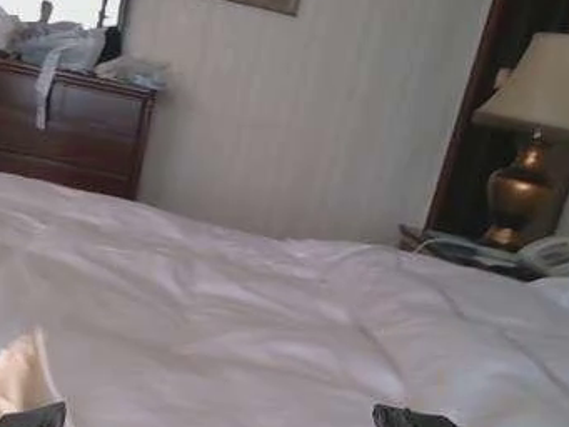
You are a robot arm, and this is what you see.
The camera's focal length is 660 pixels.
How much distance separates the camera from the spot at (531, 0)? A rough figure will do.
Somewhere near 352 centimetres.

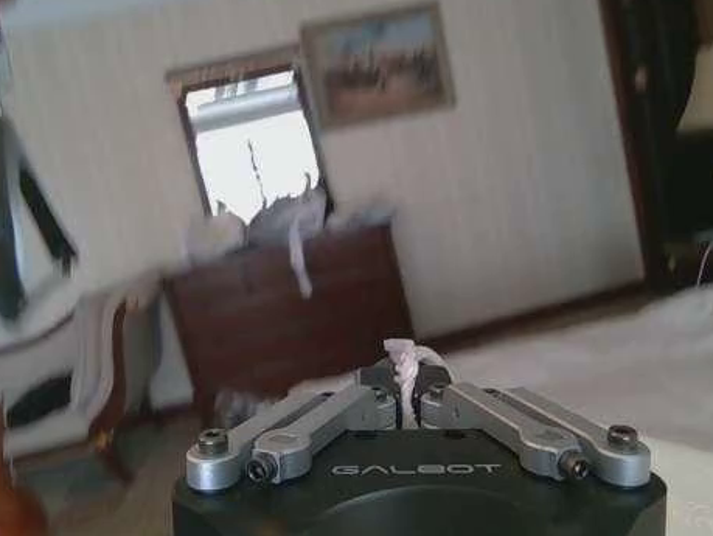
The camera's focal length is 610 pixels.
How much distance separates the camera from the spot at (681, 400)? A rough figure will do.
Somewhere near 121 centimetres.

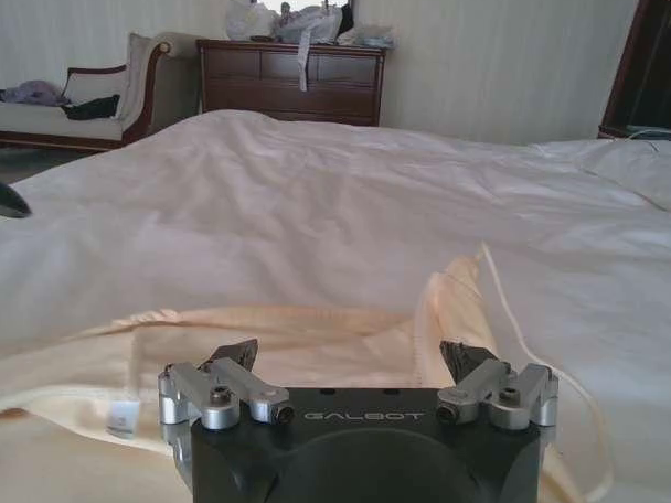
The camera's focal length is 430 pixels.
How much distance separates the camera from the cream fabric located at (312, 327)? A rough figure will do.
Somewhere near 33 centimetres.

